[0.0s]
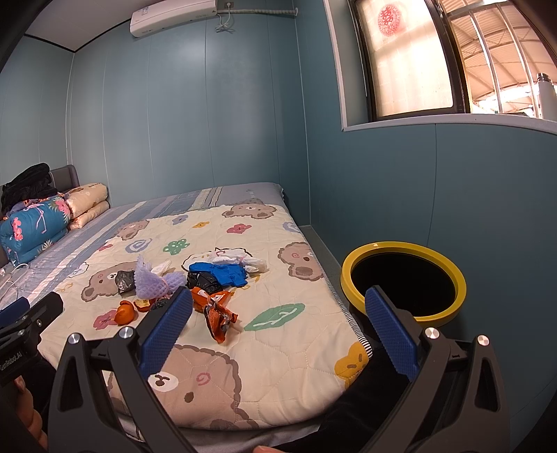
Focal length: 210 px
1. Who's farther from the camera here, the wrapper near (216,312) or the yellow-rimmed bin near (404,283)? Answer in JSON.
{"value": "yellow-rimmed bin"}
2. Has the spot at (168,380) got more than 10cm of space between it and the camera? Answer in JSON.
{"value": true}
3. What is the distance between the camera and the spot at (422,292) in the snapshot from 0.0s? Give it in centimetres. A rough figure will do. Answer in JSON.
{"value_cm": 43}
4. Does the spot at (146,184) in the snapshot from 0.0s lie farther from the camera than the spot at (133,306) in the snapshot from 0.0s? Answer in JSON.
{"value": true}
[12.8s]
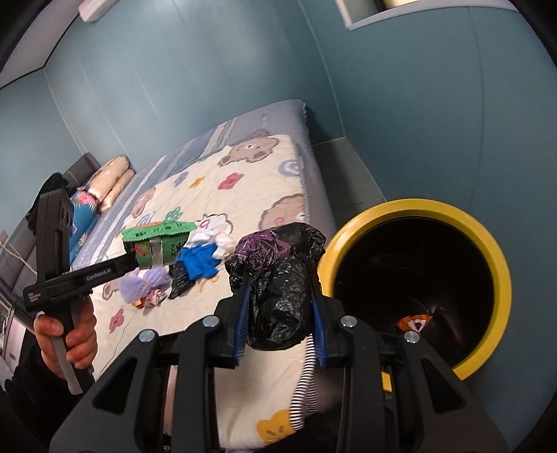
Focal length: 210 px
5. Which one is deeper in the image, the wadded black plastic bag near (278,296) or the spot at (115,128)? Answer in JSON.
{"value": "spot at (115,128)"}
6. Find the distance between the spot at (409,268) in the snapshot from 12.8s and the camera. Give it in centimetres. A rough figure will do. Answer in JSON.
{"value_cm": 36}
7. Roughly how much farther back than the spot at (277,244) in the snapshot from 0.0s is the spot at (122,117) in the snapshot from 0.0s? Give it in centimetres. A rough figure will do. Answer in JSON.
{"value_cm": 90}
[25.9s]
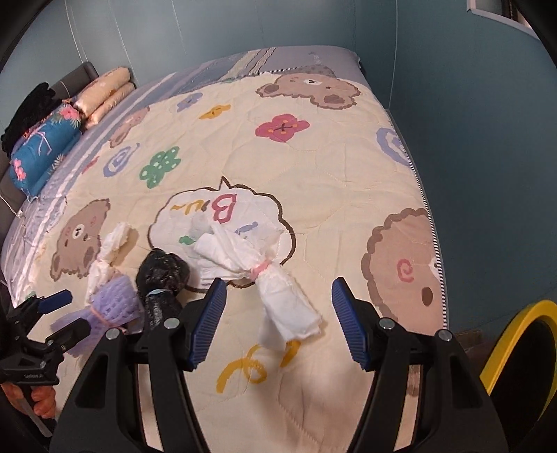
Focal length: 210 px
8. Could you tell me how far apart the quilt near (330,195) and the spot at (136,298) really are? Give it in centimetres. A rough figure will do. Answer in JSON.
{"value_cm": 25}
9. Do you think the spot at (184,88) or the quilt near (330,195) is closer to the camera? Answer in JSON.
{"value": "quilt near (330,195)"}
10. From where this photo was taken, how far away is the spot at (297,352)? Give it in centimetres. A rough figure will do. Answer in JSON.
{"value_cm": 15}
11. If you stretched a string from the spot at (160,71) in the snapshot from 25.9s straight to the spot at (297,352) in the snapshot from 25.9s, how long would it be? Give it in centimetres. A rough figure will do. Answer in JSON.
{"value_cm": 202}
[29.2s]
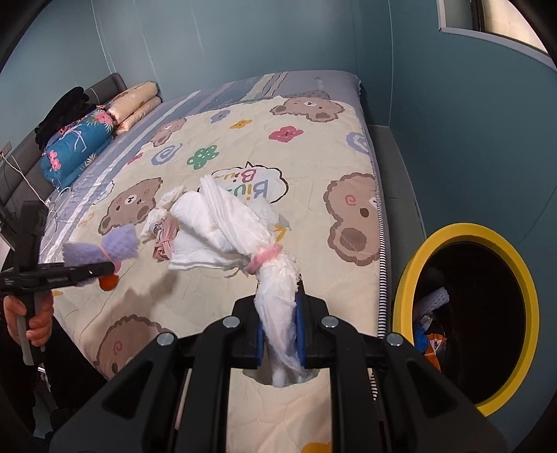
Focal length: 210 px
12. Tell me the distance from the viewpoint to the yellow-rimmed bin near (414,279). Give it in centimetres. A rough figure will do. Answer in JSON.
{"value_cm": 20}
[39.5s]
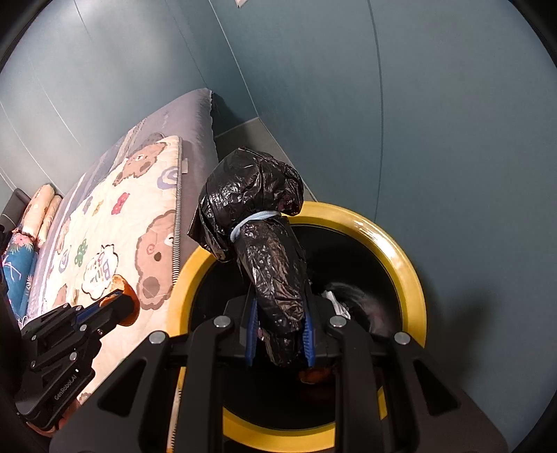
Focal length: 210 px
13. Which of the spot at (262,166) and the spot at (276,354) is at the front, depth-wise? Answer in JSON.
{"value": "spot at (276,354)"}
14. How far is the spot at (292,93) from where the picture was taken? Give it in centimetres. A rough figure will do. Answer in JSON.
{"value_cm": 55}
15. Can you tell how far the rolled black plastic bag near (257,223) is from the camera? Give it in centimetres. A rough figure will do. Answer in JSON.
{"value_cm": 11}
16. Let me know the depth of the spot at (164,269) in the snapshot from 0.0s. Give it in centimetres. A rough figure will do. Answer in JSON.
{"value_cm": 50}
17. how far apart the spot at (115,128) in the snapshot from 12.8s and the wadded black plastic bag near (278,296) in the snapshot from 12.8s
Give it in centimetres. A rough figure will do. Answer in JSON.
{"value_cm": 246}
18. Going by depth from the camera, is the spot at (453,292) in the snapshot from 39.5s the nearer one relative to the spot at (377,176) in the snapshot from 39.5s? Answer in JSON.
{"value": true}
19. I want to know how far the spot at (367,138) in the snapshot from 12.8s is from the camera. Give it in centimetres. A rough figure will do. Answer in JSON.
{"value_cm": 103}
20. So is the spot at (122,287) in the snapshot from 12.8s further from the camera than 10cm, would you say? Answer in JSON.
{"value": true}
